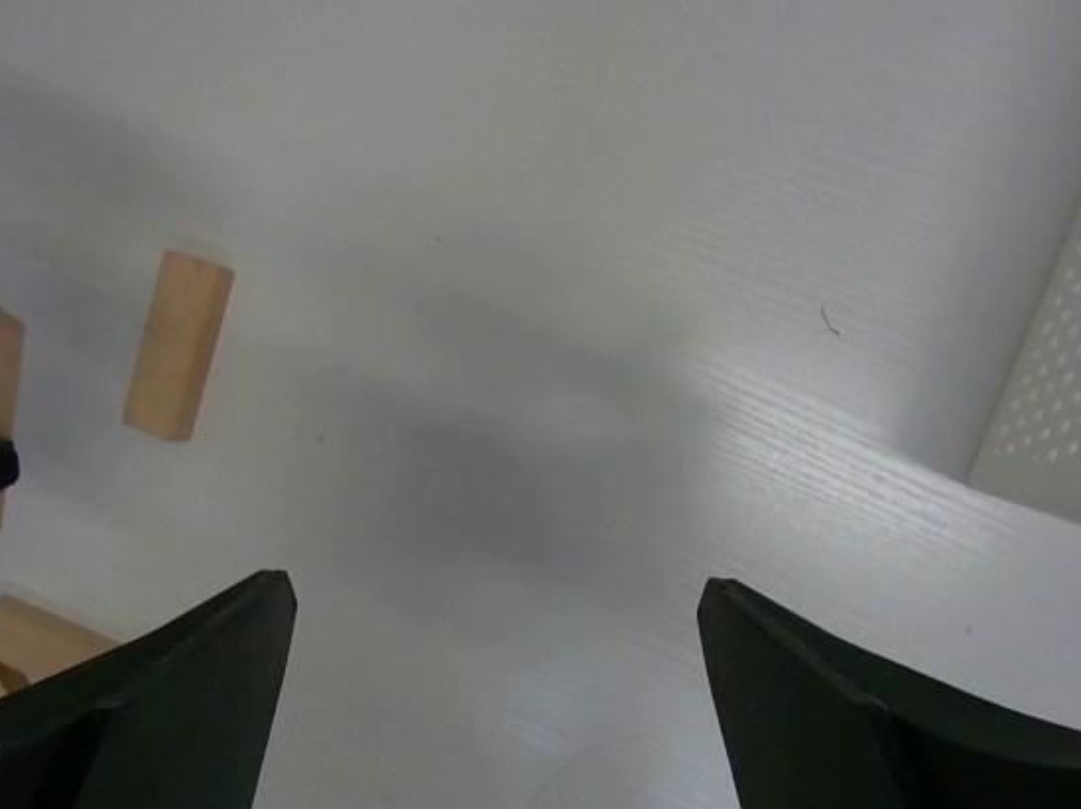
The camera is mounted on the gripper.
> Suppose the arm on whichever side of the frame is closer handles the block located at [190, 294]. Is that the right-side arm?
no
> Suppose the block located at [190, 294] gets bumped leftward in the photo. Does that move it toward the centre?
no
